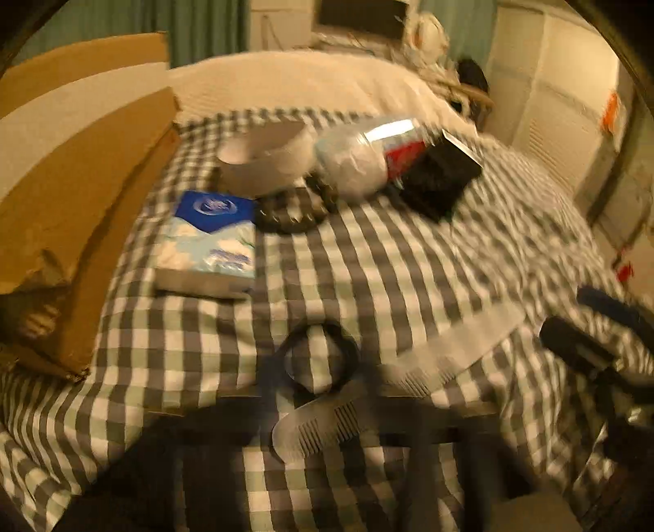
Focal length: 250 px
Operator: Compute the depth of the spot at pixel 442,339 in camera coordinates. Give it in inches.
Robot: Roughly 4.7 in.
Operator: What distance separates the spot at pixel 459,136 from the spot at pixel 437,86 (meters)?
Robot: Roughly 1.821 m.
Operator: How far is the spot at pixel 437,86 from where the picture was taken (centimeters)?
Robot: Roughly 134.7 cm.
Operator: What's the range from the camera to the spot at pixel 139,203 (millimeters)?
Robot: Roughly 154 mm.
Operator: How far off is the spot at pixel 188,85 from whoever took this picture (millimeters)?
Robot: Roughly 270 mm.
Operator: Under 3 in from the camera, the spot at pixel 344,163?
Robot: No.
